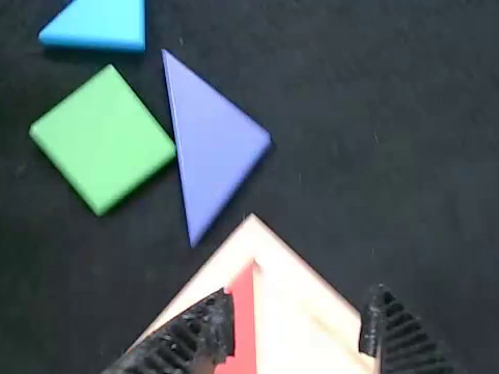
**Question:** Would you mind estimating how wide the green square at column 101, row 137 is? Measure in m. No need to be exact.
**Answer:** 0.04m

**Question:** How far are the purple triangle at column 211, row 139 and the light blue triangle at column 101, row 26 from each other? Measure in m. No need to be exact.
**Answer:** 0.05m

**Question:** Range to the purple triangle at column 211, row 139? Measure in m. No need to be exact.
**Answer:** 0.18m

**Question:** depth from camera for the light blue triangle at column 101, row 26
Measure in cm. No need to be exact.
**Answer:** 17cm

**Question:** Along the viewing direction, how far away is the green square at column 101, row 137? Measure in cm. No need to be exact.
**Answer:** 17cm

